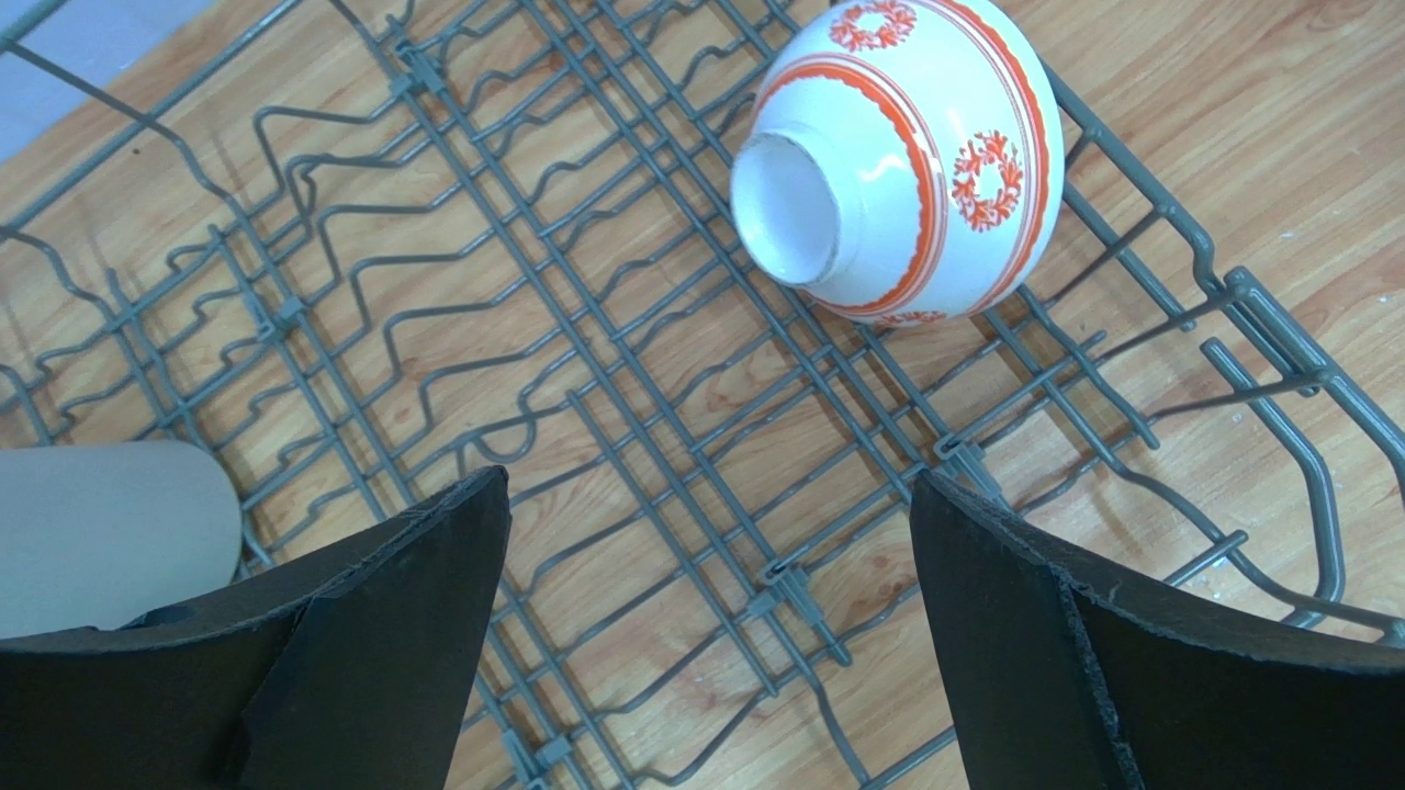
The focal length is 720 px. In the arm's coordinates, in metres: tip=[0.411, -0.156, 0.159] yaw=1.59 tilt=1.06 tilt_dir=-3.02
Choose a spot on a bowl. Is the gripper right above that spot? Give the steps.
Bowl: at (899, 157)
Going straight down, the gripper lands at: (775, 508)
Offset right in the picture ≈ 0.045 m
Offset up in the picture ≈ 0.092 m
Picture right, in the arm's axes = (cos(yaw), sin(yaw)) = (cos(1.59), sin(1.59)) = (-0.019, 1.000)
Picture up, in the arm's axes = (-sin(yaw), cos(yaw)) = (-1.000, -0.019)
Move = offset right × picture right + offset up × picture up = 0.045 × (-0.019, 1.000) + 0.092 × (-1.000, -0.019) = (-0.093, 0.043) m
Target = tip + move = (0.411, -0.156) + (-0.093, 0.043) = (0.318, -0.113) m
Length of the move = √((-0.093)² + 0.043²) = 0.102 m
Lined up (within 0.02 m)? 0.102 ≥ 0.02, so no
